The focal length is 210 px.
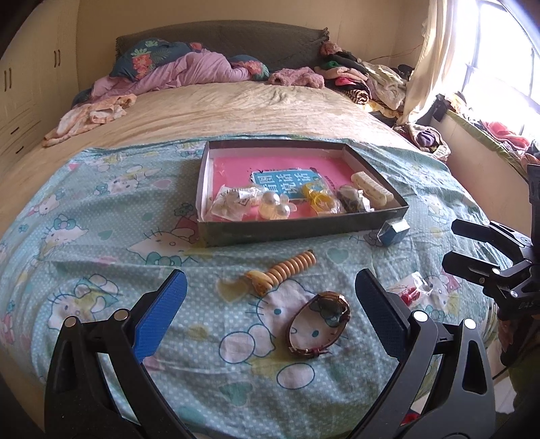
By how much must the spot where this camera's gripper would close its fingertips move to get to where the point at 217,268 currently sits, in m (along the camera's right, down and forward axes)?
(-0.054, 0.019, 0.073)

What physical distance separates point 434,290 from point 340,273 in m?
0.15

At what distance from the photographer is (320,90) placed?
1244 mm

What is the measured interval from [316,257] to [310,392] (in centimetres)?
15.1

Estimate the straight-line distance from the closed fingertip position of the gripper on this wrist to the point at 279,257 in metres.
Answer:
0.10

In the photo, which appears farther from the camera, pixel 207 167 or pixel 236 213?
pixel 207 167

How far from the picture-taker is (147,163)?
354mm

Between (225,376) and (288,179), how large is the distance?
11.74 inches

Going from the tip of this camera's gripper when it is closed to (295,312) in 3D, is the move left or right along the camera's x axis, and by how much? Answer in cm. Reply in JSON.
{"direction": "right", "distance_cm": 2.5}

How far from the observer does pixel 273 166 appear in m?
0.38

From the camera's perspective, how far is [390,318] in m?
0.07

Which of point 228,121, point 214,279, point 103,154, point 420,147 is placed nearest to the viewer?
point 214,279

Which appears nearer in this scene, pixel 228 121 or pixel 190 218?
pixel 190 218

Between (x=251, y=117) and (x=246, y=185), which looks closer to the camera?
(x=246, y=185)

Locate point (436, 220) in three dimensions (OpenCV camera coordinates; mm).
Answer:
(325, 10, 309)

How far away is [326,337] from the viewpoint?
17.3 cm

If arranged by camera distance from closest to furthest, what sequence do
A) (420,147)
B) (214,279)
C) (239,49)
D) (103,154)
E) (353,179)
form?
(214,279) < (353,179) < (103,154) < (420,147) < (239,49)

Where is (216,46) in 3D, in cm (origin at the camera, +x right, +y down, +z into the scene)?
(-49.0, -154.1, 138.6)

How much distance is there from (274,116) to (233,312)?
627mm

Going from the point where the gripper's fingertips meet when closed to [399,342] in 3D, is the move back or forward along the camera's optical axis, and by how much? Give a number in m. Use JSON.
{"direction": "back", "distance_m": 0.074}

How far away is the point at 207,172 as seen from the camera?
330 millimetres

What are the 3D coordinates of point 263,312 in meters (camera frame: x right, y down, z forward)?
(-0.007, 0.094, 0.187)

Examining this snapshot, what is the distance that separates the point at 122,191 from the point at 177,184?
102 millimetres

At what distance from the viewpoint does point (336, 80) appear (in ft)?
4.66

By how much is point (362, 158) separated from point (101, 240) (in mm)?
473

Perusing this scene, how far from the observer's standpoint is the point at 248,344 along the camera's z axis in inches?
6.36

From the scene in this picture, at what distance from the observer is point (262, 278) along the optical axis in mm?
198
